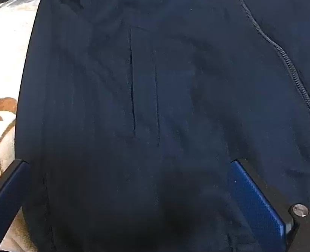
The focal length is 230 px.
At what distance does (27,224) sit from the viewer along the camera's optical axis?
0.142 meters

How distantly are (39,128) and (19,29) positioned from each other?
0.488ft

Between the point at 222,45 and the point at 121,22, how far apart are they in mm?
105

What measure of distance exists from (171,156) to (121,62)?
0.094m

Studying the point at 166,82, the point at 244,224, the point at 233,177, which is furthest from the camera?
the point at 166,82

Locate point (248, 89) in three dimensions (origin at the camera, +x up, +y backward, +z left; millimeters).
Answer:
(29, -185, -80)

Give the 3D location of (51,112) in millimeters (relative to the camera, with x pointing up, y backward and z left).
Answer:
(10, -178, 85)

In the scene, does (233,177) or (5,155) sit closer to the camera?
(233,177)

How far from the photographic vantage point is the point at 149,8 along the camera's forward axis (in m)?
0.228

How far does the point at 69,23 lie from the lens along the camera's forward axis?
21.8cm

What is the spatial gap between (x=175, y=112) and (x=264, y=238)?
0.120 m

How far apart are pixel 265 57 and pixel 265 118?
7.0 cm

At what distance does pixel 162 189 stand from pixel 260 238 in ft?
0.280

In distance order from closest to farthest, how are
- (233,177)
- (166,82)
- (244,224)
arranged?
(233,177)
(244,224)
(166,82)

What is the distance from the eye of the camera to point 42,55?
202 mm

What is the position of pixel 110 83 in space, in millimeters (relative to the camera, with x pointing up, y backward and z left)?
(35, -190, 37)

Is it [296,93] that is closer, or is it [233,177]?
[233,177]

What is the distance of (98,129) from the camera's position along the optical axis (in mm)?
173

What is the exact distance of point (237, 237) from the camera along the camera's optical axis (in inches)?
5.63

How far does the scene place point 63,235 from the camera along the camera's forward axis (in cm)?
14.1

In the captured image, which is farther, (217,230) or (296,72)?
(296,72)

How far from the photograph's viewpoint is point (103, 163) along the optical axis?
0.534 feet

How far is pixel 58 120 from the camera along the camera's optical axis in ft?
0.576
